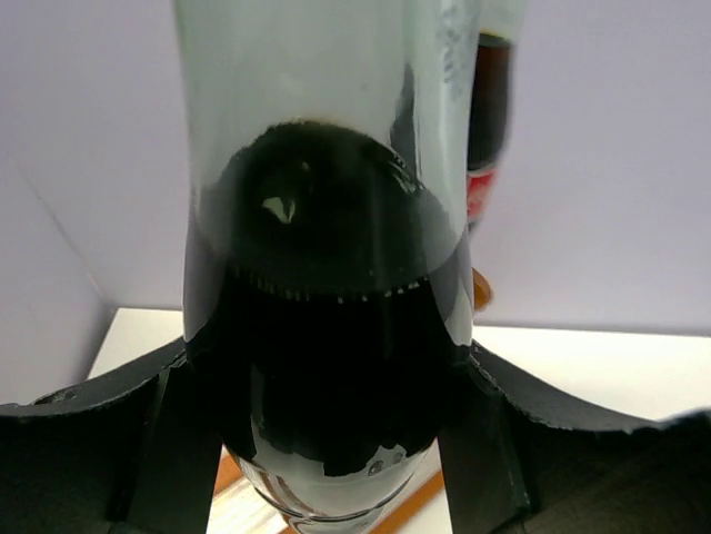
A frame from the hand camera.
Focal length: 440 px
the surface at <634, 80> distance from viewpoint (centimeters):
42.3
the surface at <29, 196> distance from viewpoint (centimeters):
53.9
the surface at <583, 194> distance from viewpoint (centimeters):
53.0
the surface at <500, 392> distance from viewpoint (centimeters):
8.1
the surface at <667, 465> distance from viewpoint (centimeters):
4.0
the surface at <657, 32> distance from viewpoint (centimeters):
39.1
